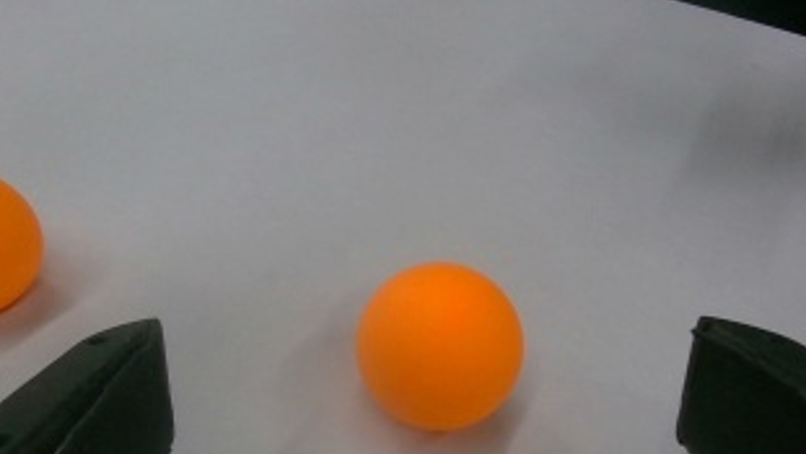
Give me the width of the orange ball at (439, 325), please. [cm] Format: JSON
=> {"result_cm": 3.7}
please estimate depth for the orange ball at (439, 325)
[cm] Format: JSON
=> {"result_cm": 12.0}
